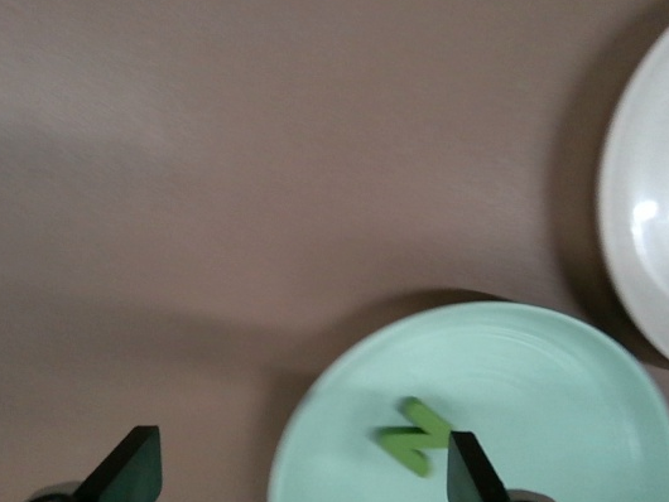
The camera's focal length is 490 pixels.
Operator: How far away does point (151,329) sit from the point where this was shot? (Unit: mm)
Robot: 235mm
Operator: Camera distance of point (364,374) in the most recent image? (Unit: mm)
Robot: 235mm
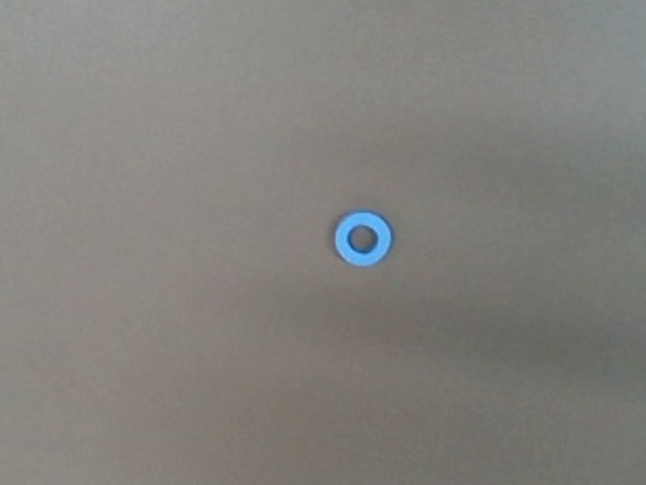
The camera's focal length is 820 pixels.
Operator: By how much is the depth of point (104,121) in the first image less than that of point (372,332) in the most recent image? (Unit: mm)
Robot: 297mm
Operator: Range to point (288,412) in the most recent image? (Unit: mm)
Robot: 531mm
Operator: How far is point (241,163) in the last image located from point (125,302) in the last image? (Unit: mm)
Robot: 115mm
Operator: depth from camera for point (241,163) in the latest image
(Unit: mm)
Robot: 489mm
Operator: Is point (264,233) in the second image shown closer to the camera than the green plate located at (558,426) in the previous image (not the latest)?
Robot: nope
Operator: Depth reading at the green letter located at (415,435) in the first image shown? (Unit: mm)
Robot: 230mm
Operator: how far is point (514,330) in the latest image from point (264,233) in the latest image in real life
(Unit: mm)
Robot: 166mm
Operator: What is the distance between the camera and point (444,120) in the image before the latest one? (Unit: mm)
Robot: 232mm
